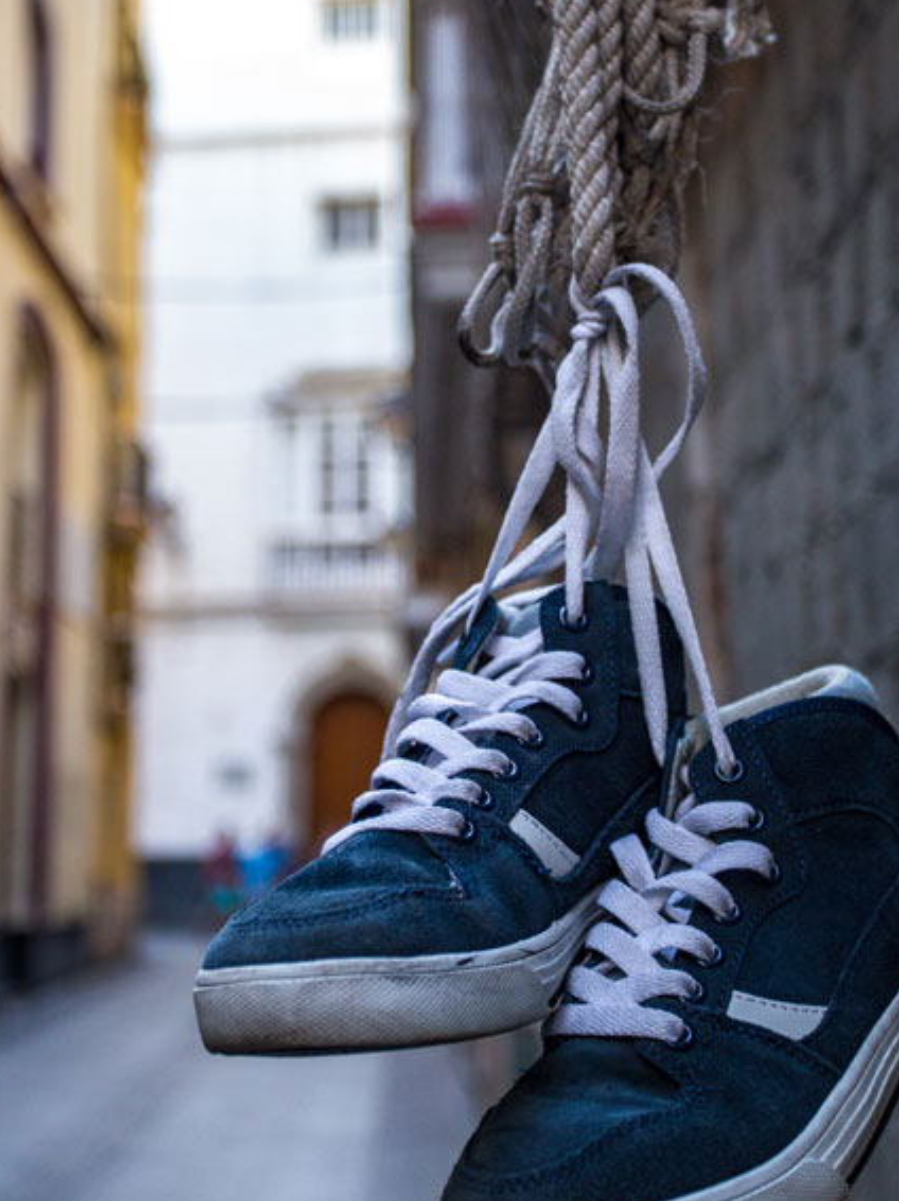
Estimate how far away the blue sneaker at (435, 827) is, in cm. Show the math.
Opposite edges: (620, 587), (241, 1055)
Physical size parallel to the image plane ≈ 34.7 cm
Size in the image = √((620 - 241)² + (1055 - 587)²) = 602 px
Focal length ≈ 2040 px
Distance from the camera = focal length × physical size / size in the image = 2040 × 34.7 / 602 = 117.6 cm
